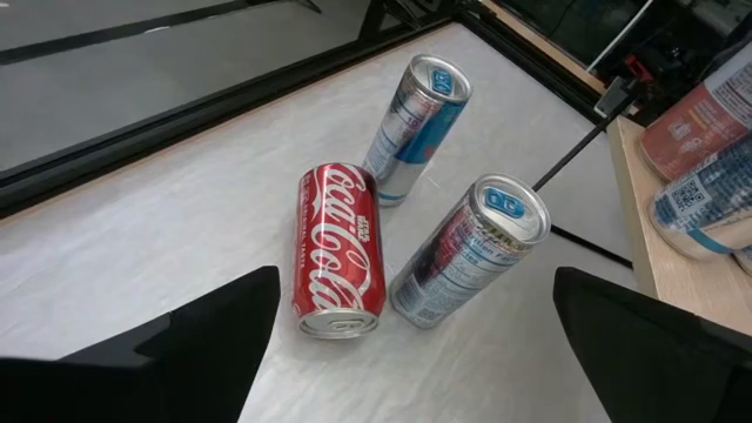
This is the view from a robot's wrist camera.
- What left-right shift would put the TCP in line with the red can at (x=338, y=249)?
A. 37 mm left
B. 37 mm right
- A
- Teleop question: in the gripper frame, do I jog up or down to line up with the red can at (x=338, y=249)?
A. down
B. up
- A
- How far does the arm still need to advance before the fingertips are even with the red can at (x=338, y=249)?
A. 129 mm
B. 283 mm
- A
